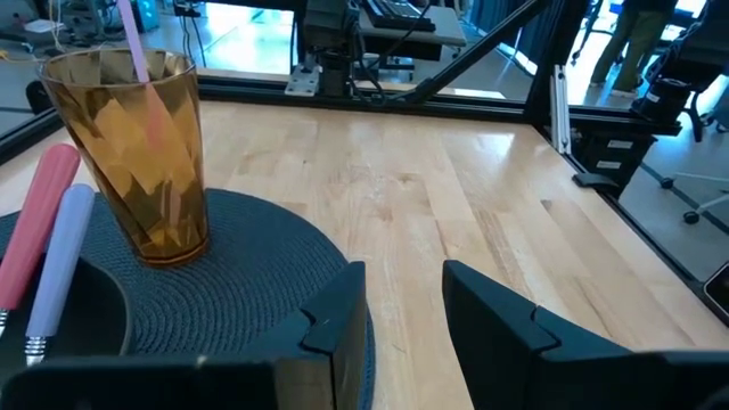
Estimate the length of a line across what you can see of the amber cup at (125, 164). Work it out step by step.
Physical size ≈ 15.4 cm
Edge pixels: (116, 49), (133, 250)
Size in pixels = √((133 - 116)² + (250 - 49)²) = 202 px
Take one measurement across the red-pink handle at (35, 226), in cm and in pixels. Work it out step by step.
Physical size ≈ 1.7 cm
Edge pixels: (18, 220), (49, 232)
Size in pixels = √((49 - 18)² + (232 - 220)²) = 33 px
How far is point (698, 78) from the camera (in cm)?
62.4
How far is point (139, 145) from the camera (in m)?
0.242
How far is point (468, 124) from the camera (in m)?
0.633
